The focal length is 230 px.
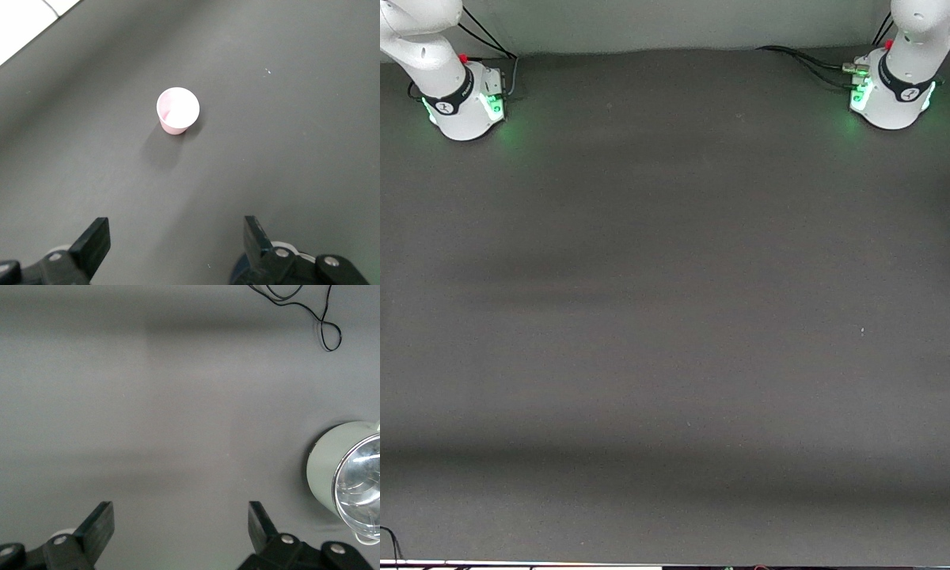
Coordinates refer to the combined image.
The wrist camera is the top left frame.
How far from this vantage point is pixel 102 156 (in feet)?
1.459

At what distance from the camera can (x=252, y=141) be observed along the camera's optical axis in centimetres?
50.0

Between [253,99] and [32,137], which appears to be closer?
[32,137]

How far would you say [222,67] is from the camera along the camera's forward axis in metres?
0.530

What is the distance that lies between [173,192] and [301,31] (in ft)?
1.709

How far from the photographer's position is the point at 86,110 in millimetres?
460

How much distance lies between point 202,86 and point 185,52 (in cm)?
9.0

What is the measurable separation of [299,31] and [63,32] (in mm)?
565

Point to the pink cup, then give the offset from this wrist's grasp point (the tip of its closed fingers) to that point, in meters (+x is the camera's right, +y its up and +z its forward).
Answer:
(177,111), offset (-0.018, 0.129, 0.294)

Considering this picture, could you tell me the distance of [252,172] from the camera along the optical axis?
485 millimetres

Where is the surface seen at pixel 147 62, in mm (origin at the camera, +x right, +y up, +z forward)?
(-98, 183, 505)

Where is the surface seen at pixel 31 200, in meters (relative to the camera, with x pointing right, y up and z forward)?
(-0.288, -0.099, 0.408)

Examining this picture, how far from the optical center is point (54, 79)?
464 millimetres

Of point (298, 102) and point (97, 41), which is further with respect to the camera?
point (298, 102)

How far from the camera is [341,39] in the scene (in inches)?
23.81

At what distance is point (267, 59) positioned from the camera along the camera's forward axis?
0.555 meters

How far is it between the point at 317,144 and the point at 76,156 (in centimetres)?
51.7
